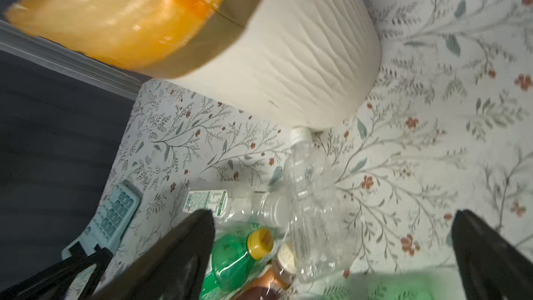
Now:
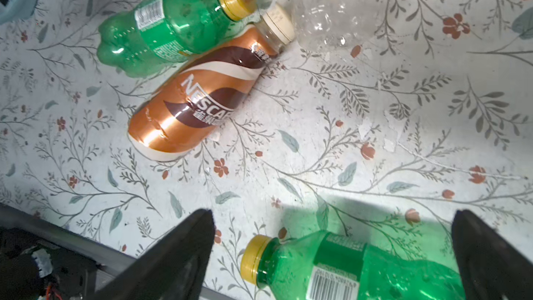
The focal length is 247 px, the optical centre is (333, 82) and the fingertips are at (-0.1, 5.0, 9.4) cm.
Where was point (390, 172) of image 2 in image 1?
out of view
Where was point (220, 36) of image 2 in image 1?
[248, 272]
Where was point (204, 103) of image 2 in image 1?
out of view
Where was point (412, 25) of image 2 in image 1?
[381, 246]
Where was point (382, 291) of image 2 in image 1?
out of view
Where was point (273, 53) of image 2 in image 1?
[286, 285]
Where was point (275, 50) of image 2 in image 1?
[287, 282]
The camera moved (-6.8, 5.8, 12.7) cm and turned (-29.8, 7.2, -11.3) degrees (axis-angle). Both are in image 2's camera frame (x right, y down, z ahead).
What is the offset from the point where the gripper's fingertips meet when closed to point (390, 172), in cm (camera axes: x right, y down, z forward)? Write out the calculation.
Same point in image 1: out of view, so can't triangulate
Estimated depth ≈ 19.8 cm
Right of the camera ≈ 4.6 cm
Down from the camera ≈ 6.8 cm
From the fingertips = (right, down, depth) - fingertips = (4.6, 6.8, 19.8) - (-0.1, 5.0, 9.4) = (4.7, 1.8, 10.4) cm
Between the fingers? no
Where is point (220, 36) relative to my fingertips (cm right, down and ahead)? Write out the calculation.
Same point in image 1: (248, 272)
Lens distortion: small, but non-square pixels can throw off triangulation
Estimated depth ≈ 22.9 cm
Right of the camera ≈ -10.5 cm
Down from the camera ≈ -3.9 cm
From the fingertips = (right, down, depth) - fingertips = (-10.5, -3.9, 22.9) - (-0.1, 5.0, 9.4) = (-10.4, -8.9, 13.5) cm
Between the fingers? no
